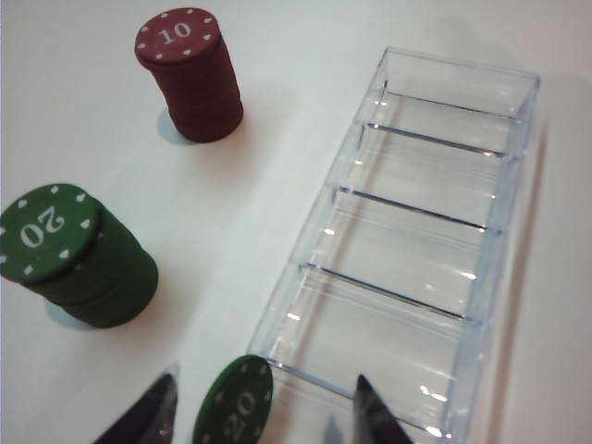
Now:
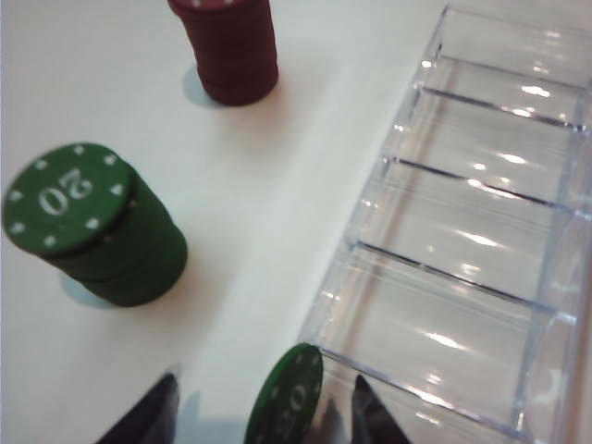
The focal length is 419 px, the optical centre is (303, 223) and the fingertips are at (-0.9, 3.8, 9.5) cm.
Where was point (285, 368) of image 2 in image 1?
[229, 376]
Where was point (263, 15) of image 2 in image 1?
[221, 62]
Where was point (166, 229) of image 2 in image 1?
[135, 257]
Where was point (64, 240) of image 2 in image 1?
[40, 269]
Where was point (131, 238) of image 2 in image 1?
[100, 265]
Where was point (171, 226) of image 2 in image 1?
[141, 253]
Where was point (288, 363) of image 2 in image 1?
[232, 371]
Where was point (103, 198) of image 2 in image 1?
[74, 231]
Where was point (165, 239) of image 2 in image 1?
[134, 265]
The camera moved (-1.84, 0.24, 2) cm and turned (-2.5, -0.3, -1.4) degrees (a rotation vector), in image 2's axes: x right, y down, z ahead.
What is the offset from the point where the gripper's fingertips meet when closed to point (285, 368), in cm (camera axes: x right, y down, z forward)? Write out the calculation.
Same point in image 1: (229, 376)
Lens distortion: small
Without the rotation = (229, 376) rotated by (2.5, 0.3, 1.4) degrees = (229, 354)
Parallax in x = 229 - 285 = -56 px
Pixels from centre = 229 - 303 = -74 px
Depth = (focal length * move right - pixels from centre * move ahead) / parallax = (419 * (-1.84) - (-74) * 2) / (-56) = (-770.96 - (-148)) / (-56) = -622.96 / (-56) = 11.1 cm
Right of the camera = (x - centre x) * depth / focal length = (285 - 303) * 11.1 / 419 = -0.5 cm
Down from the camera = (y - centre y) * depth / focal length = (368 - 223) * 11.1 / 419 = 3.8 cm
Offset = (right, down, depth) - fingertips = (-0.5, 3.8, 11.1) - (-0.9, 3.8, 9.5) = (0.4, 0.0, 1.6) cm
Is that point where the fingertips would close? maybe
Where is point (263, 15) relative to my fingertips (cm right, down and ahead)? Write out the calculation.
Same point in image 1: (221, 62)
Lens distortion: small
Without the rotation = (221, 62) rotated by (2.5, 0.3, 1.4) degrees = (226, 39)
Parallax in x = 226 - 263 = -37 px
Pixels from centre = 226 - 303 = -77 px
Depth = (focal length * move right - pixels from centre * move ahead) / parallax = (419 * (-1.84) - (-77) * 2) / (-37) = (-770.96 - (-154)) / (-37) = -616.96 / (-37) = 16.7 cm
Right of the camera = (x - centre x) * depth / focal length = (263 - 303) * 16.7 / 419 = -1.6 cm
Down from the camera = (y - centre y) * depth / focal length = (15 - 223) * 16.7 / 419 = -8.3 cm
Offset = (right, down, depth) - fingertips = (-1.6, -8.3, 16.7) - (-0.9, 3.8, 9.5) = (-0.7, -12.1, 7.2) cm
Is that point where the fingertips would close? no
